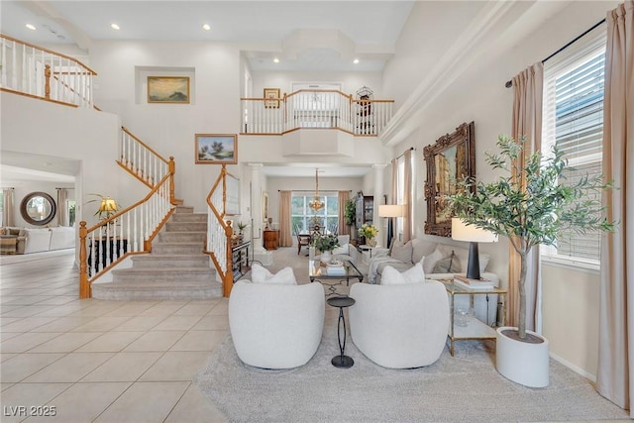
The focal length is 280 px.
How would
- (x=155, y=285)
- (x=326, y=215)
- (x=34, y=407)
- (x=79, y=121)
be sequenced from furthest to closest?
(x=326, y=215) > (x=79, y=121) > (x=155, y=285) > (x=34, y=407)

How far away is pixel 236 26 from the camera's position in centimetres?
646

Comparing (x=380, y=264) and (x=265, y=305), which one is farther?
(x=380, y=264)

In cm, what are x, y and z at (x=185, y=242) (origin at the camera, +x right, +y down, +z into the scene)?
(-250, 58, 528)

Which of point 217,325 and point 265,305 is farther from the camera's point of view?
point 217,325

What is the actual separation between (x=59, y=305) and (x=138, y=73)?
19.2 feet

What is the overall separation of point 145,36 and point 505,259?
28.9 feet

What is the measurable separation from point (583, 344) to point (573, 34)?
8.53ft

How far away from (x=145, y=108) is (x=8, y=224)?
8593mm

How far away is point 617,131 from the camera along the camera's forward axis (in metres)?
1.86

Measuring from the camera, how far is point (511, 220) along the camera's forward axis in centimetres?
208

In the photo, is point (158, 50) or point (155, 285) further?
point (158, 50)

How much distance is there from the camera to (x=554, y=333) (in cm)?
250

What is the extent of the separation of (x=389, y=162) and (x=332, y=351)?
5.43 meters

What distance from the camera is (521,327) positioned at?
217 centimetres

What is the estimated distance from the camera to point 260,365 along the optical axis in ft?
7.54

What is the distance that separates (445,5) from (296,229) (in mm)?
8782

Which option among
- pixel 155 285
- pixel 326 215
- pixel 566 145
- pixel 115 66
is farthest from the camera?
pixel 326 215

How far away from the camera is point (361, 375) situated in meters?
2.23

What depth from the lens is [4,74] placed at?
502 cm

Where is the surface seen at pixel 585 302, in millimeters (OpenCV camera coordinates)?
(2156, 731, 2223)

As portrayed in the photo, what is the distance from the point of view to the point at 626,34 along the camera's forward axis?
1857 mm

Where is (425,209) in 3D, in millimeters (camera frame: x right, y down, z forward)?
(2026, -37, 5180)
